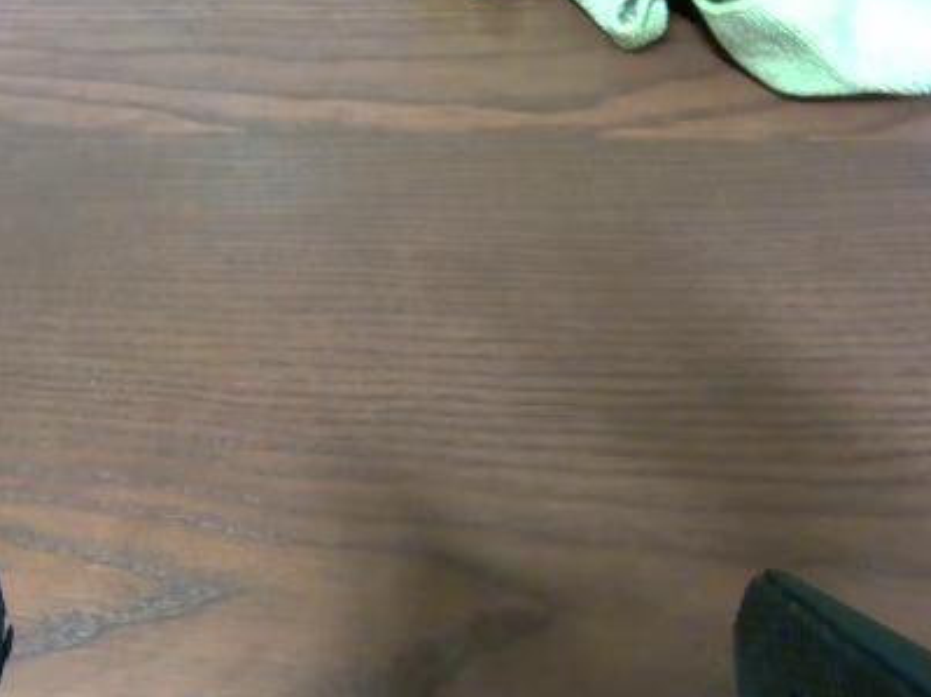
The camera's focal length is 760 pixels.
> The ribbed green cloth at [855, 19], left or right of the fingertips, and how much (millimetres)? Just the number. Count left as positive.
-173
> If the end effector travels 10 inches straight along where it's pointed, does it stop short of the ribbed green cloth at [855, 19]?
No.
